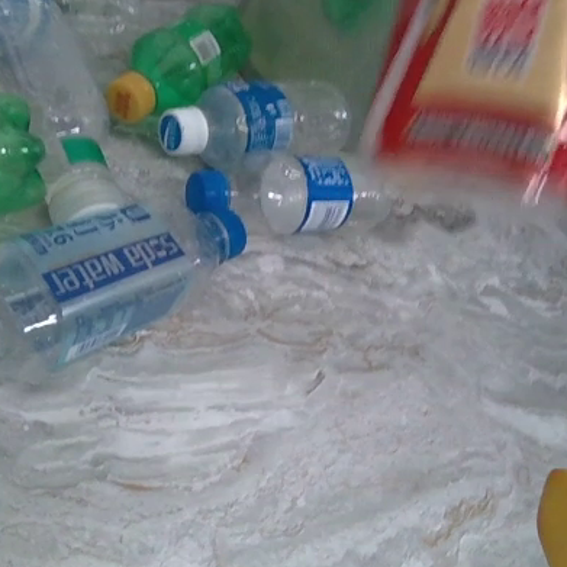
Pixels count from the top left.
(1) Does the green bottle located at x=183, y=58 appear somewhere other than right of the photo's centre?
Solution: yes
(2) From the wrist camera's view, which side of the green bottle located at x=183, y=58 faces toward the gripper: right or left?
Solution: right
